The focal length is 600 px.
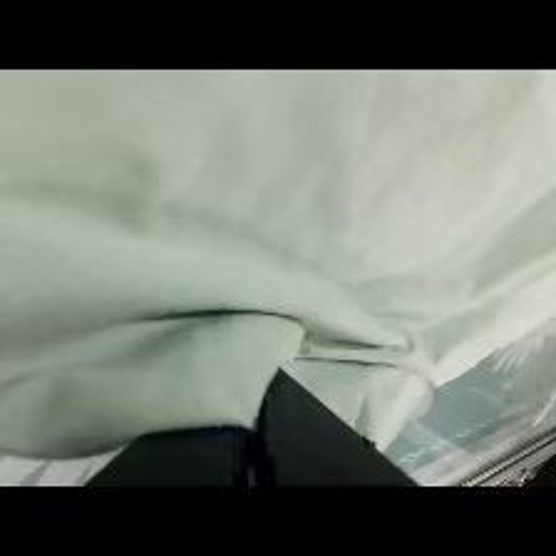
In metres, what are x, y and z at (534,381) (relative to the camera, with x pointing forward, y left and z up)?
(0.481, -0.223, -0.076)

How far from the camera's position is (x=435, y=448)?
40.9 centimetres

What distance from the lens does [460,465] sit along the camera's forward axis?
0.47 meters

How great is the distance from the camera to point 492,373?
404 mm

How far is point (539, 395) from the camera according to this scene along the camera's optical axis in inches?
20.34

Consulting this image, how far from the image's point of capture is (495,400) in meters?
0.44

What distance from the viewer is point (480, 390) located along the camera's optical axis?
0.41 meters

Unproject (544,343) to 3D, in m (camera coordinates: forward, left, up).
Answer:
(0.444, -0.213, -0.042)

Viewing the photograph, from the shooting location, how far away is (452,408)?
15.33 inches

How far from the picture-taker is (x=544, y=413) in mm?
560

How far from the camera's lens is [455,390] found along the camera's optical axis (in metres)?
0.38
